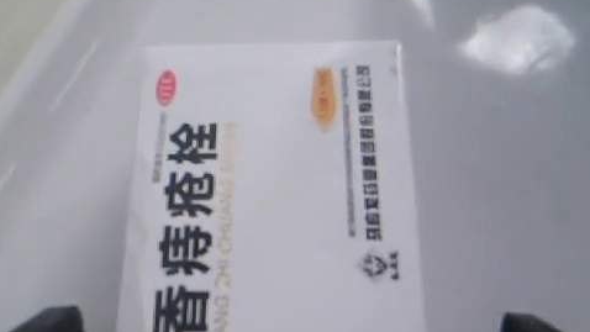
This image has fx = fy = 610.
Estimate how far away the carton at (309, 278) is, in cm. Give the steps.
Real span: about 5.7 cm
Opposite edges: (124, 278), (421, 278)
Apparent span = 421 - 124 = 297 px
Depth = focal length * real span / apparent span = 610 * 5.7 / 297 = 11.7 cm
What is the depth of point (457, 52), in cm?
17.8
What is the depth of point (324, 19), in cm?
18.5
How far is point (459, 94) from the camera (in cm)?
17.2
